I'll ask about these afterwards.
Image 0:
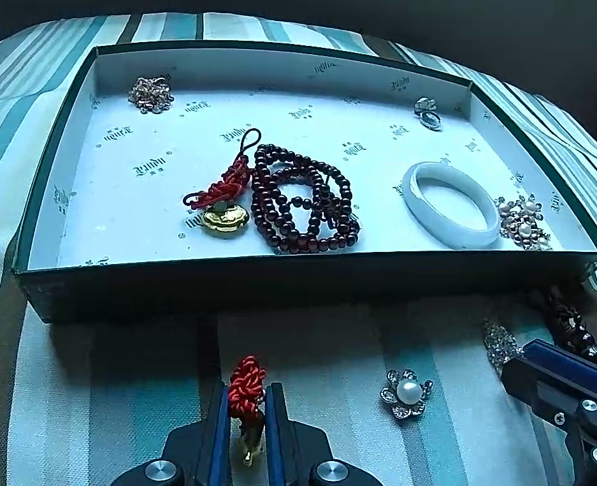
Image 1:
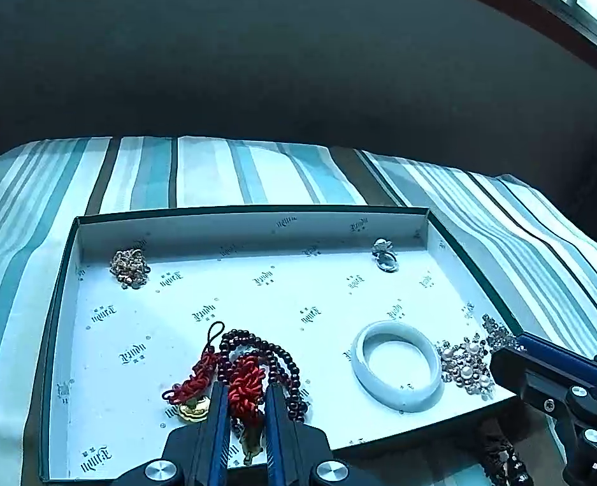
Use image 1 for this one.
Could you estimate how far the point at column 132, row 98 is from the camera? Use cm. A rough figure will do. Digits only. 68
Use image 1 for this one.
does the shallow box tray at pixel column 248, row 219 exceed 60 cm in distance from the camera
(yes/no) no
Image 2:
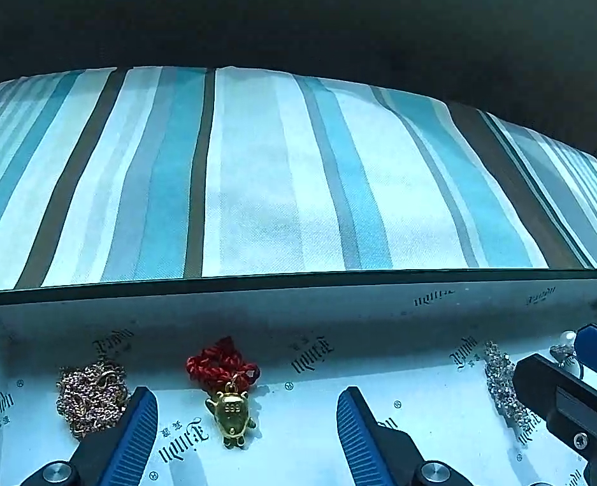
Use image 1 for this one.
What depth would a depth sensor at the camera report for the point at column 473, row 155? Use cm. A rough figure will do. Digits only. 95
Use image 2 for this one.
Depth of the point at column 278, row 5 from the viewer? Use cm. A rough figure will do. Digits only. 38
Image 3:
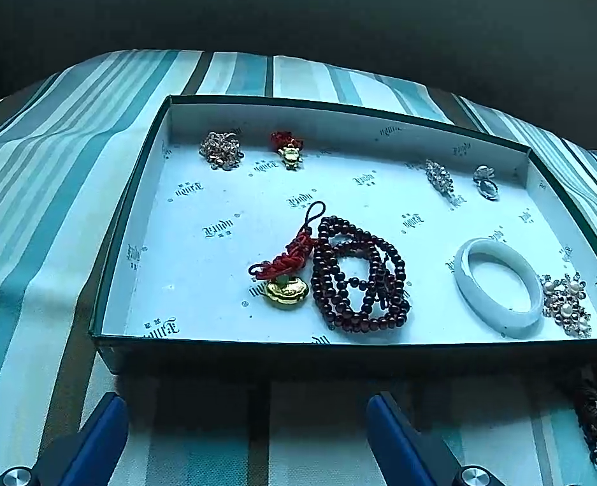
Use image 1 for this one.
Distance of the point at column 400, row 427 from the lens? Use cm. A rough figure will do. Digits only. 23
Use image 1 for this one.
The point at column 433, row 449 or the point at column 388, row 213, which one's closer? point at column 433, row 449
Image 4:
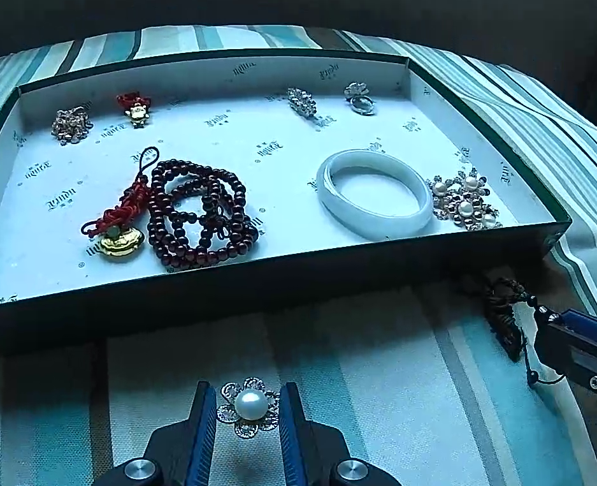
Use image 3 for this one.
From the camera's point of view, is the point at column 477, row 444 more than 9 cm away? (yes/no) yes
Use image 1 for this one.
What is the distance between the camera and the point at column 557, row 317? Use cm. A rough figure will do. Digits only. 36
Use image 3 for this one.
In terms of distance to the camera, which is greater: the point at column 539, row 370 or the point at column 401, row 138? point at column 401, row 138
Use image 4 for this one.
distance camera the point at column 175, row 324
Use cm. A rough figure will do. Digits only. 15
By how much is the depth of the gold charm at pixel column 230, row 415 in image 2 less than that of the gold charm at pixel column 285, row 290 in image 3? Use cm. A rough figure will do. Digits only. 7
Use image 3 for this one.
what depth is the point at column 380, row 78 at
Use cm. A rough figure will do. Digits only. 51
